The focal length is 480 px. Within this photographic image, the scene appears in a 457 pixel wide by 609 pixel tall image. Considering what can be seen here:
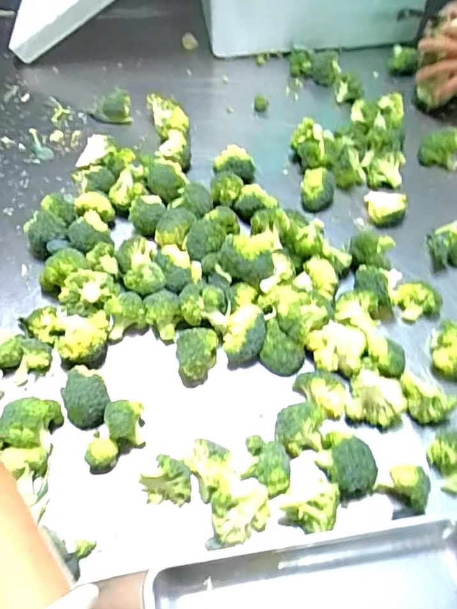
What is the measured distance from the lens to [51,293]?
1.990 ft

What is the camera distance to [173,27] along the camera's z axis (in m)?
1.099

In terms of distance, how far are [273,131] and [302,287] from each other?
0.377 metres

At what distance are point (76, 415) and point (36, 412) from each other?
0.129ft

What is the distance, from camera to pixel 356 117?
0.765 meters

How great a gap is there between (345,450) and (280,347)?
133mm

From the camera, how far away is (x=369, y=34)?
3.153ft

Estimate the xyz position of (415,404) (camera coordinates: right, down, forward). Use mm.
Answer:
(200, 107, 508)

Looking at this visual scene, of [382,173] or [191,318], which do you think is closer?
[191,318]

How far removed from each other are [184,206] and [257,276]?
167mm

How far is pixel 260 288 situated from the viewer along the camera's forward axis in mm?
573

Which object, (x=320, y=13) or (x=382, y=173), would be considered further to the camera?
(x=320, y=13)

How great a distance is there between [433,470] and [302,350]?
18.0 centimetres

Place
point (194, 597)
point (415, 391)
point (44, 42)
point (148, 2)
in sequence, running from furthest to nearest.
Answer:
point (148, 2) → point (44, 42) → point (415, 391) → point (194, 597)

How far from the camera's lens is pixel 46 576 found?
235 mm

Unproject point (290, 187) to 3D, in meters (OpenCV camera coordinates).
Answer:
(0.098, -0.184, 0.745)

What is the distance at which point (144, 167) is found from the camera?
2.267 feet

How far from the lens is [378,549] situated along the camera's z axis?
1.132ft

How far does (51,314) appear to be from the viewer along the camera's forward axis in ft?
1.849

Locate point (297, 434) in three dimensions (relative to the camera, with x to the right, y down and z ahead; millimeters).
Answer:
(69, 130, 476)

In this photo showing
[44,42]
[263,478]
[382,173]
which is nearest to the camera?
[263,478]

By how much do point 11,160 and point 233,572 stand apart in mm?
682

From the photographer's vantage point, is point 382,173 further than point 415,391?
Yes
